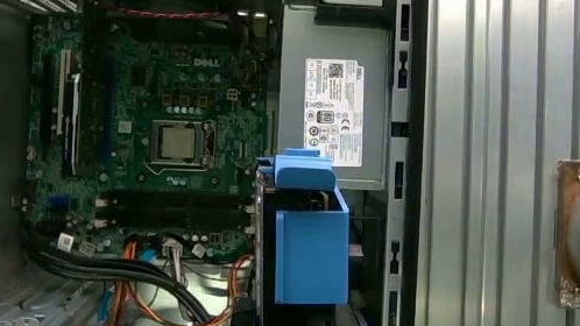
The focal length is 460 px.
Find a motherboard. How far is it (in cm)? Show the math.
Position in the image: (147, 132)
Edge pixels: (28, 131), (267, 144)
Apparent size = √((267 − 28)² + (144 − 131)²) = 239 px
Actual size ≈ 24.5 cm
Depth = focal length × actual size / apparent size = 460 × 24.5 / 239 = 47.2 cm
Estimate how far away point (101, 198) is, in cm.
46.6
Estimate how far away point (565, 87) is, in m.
0.498
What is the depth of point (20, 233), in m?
0.465
